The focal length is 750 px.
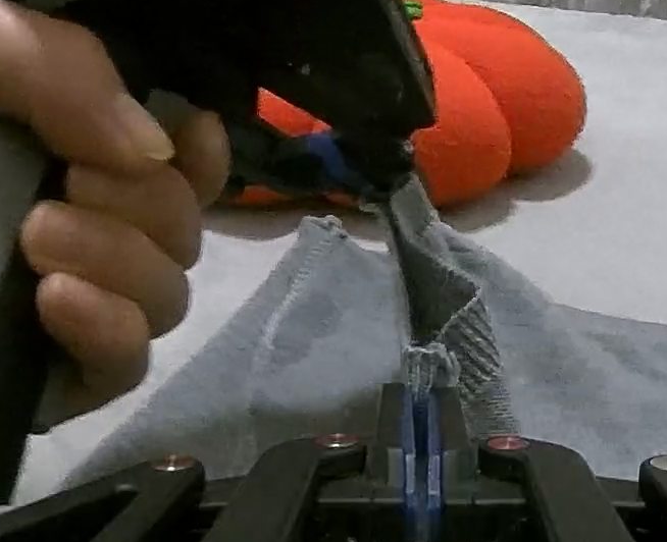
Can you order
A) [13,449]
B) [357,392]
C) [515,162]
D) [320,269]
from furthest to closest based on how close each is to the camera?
[515,162] → [320,269] → [357,392] → [13,449]

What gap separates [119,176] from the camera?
0.499ft

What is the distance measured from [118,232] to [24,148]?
1.05 inches

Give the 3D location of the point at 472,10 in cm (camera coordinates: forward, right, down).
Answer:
(59.0, 11.2, -21.3)

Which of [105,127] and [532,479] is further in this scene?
[105,127]

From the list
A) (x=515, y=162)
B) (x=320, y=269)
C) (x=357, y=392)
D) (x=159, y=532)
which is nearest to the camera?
(x=159, y=532)

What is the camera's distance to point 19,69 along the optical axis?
0.136 m

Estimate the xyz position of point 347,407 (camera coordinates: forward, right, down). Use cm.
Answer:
(30.3, 0.5, 5.5)

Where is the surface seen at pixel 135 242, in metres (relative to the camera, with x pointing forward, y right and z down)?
(0.157, -0.042, -0.006)

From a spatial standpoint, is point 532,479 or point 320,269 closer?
point 532,479

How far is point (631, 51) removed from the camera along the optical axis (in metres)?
0.976

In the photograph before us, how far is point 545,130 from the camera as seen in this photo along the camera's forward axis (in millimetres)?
499

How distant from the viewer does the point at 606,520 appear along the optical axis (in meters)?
0.075

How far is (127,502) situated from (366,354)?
0.838 feet

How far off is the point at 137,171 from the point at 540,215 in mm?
373

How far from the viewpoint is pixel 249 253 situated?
43.8 cm

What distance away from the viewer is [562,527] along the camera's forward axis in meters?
0.074

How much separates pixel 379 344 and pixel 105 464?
13.4 cm

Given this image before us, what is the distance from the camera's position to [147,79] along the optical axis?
0.181 meters

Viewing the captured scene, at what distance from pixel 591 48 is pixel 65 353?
1.003 meters

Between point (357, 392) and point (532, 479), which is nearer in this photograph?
point (532, 479)

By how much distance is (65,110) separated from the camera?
0.461 ft

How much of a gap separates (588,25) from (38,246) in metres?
1.205
